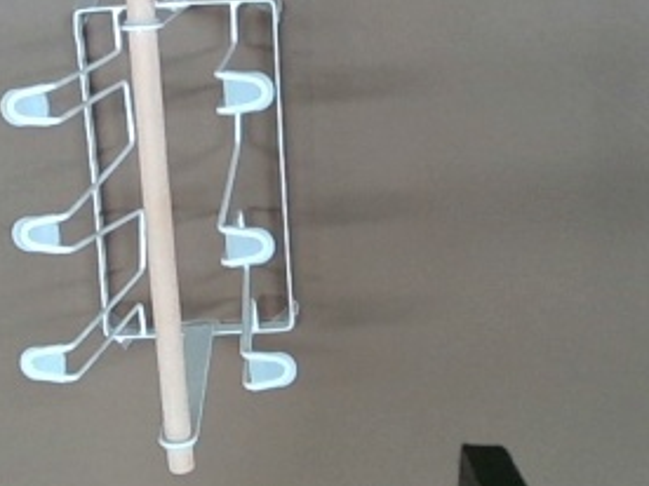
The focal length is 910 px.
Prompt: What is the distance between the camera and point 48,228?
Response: 463 mm

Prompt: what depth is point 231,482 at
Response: 688 mm

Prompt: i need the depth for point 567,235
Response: 644 mm

